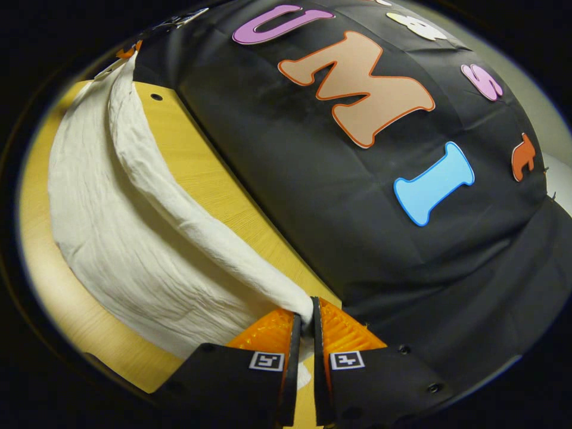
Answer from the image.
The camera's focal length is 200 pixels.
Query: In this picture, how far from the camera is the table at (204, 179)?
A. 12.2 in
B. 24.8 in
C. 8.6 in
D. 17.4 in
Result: D. 17.4 in
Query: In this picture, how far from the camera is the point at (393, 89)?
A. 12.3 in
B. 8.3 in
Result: A. 12.3 in
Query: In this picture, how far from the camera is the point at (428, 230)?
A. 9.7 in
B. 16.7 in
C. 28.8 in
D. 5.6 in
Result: B. 16.7 in
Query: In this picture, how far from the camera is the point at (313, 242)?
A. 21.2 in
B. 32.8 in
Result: A. 21.2 in
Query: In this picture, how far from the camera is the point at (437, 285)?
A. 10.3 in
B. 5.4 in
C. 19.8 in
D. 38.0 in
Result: C. 19.8 in
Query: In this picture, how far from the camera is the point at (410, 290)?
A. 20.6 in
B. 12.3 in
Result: A. 20.6 in
